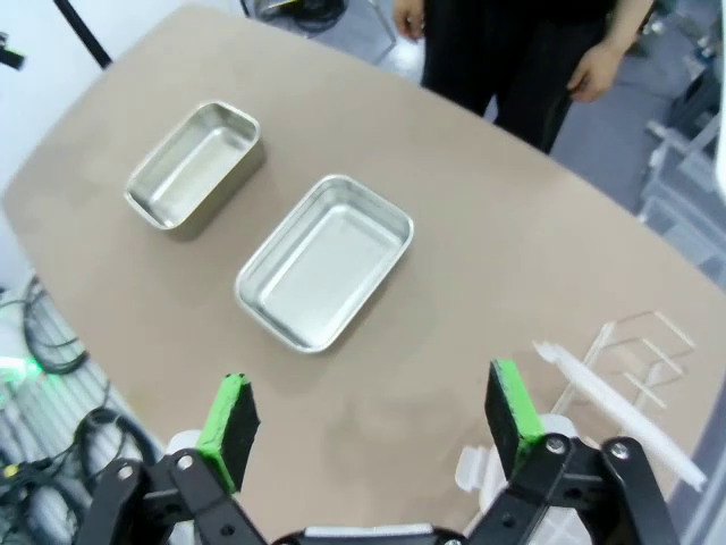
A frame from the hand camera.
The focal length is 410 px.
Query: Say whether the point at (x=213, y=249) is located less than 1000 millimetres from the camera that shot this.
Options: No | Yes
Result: Yes
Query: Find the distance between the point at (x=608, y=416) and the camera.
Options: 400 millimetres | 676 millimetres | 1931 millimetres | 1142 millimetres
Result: 400 millimetres
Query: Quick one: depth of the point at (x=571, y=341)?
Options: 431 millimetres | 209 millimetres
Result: 431 millimetres
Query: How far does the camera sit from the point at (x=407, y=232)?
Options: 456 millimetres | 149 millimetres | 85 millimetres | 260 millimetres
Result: 456 millimetres
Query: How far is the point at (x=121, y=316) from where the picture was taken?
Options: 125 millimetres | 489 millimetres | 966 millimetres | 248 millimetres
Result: 489 millimetres
